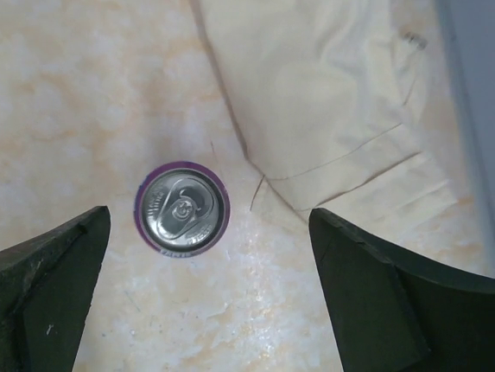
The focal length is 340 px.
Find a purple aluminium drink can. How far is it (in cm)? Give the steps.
Position in the image: (182, 203)
Edges: (134, 209), (229, 209)
Span in the image = 229 - 134 = 95 px
Physical span: about 6.1 cm
Depth = focal length * physical span / span in the image = 340 * 6.1 / 95 = 21.8 cm
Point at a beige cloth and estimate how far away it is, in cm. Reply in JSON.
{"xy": [326, 88], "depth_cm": 30.6}
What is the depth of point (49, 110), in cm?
31.9
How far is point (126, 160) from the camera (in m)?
0.324
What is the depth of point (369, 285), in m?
0.092
